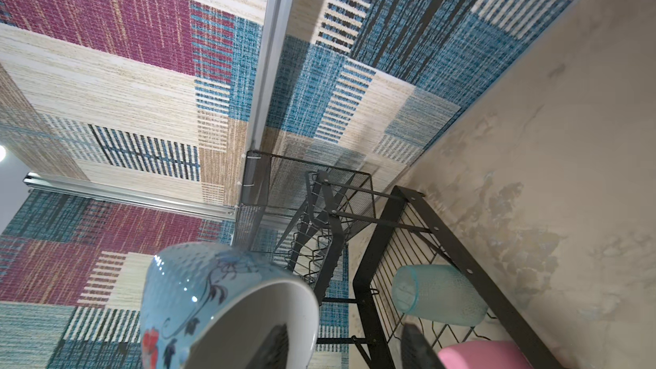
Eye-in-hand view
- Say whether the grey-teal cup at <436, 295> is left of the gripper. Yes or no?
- No
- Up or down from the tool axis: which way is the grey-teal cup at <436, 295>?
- Down
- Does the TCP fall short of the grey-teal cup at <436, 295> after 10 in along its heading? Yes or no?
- No
